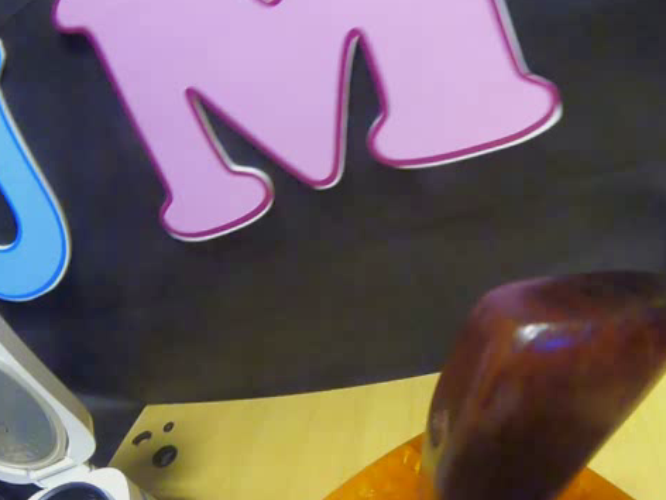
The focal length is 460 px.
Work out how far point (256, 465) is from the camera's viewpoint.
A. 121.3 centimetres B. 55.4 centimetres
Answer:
B
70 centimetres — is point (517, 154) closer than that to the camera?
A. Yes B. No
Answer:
A
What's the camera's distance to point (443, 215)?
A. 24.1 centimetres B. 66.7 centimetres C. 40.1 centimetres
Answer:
C
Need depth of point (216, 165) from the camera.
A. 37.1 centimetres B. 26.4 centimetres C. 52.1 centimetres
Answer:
A
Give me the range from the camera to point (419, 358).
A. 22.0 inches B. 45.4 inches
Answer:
A
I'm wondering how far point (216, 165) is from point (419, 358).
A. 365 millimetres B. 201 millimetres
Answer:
A
